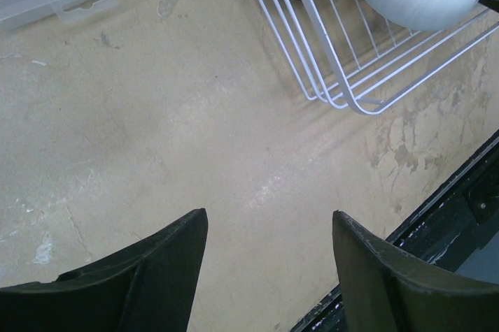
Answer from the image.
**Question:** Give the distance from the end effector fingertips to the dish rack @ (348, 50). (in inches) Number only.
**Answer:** 11

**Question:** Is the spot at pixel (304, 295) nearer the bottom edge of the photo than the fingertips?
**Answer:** yes

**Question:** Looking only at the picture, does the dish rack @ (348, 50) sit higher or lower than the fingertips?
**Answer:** higher

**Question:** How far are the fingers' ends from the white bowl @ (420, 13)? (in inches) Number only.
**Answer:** 9

